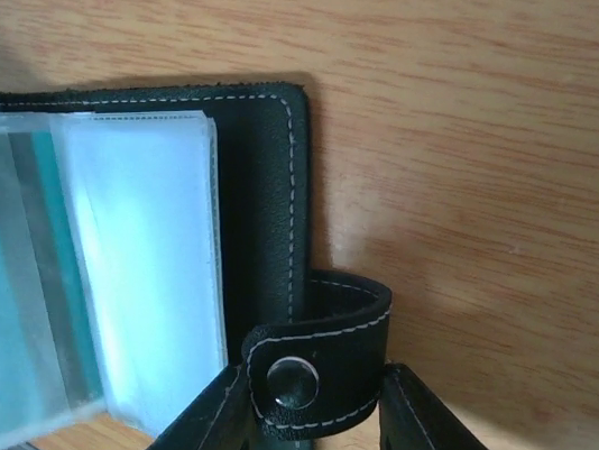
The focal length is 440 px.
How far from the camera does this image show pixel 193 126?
0.285 ft

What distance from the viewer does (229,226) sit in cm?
10.1

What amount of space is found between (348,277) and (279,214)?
0.02 m

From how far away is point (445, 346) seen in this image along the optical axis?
95 mm

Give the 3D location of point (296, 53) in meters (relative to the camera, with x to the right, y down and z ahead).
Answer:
(-0.001, -0.036, 0.092)

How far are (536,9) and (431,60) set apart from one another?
0.061ft

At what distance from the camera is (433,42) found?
0.08 metres

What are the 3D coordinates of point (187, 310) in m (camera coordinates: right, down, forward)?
(-0.025, 0.020, 0.102)

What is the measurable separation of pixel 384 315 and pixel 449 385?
0.03 metres

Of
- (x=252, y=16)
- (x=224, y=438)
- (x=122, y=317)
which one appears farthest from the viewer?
(x=122, y=317)

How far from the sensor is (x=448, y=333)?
0.308ft

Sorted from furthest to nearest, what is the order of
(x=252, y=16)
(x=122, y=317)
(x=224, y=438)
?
1. (x=122, y=317)
2. (x=252, y=16)
3. (x=224, y=438)

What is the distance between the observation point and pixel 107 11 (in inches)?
4.35

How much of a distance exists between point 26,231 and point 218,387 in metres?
0.07

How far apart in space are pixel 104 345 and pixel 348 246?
0.08 meters

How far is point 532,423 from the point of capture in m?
0.09

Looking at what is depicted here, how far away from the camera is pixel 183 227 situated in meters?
0.10

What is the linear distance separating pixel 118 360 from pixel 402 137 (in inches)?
3.82

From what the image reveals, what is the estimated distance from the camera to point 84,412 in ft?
0.43

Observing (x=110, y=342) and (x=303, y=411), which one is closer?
(x=303, y=411)

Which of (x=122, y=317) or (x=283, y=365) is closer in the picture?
(x=283, y=365)

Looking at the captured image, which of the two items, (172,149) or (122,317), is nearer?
(172,149)

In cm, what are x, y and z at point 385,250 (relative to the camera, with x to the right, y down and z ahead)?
(1.9, 0.6, 9.5)
